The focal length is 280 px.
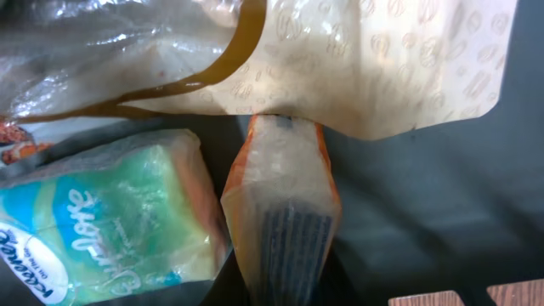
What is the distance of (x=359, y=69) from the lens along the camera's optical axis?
2.94 inches

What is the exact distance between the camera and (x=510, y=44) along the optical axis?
3.38 inches

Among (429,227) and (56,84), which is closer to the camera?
(56,84)

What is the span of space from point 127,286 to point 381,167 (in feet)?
0.329

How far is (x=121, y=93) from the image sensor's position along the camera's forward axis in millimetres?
88

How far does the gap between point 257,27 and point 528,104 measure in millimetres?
95

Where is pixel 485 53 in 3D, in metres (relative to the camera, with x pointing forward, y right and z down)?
(0.081, 0.063, -0.030)

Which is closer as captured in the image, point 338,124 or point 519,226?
point 338,124

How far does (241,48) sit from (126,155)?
0.156ft

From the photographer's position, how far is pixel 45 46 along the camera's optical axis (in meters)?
0.071

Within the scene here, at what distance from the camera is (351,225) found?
0.116 m

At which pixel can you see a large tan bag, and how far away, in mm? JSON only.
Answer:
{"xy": [383, 69], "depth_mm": 76}

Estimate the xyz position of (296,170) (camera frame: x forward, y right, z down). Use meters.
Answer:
(0.070, 0.006, 0.004)

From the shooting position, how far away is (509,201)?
10.7cm

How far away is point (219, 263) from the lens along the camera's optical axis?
3.74 inches

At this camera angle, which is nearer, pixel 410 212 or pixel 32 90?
pixel 32 90

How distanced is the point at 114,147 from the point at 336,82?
76 millimetres

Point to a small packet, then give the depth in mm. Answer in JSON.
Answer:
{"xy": [280, 195], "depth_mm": 63}

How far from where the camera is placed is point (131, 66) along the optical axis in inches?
3.18
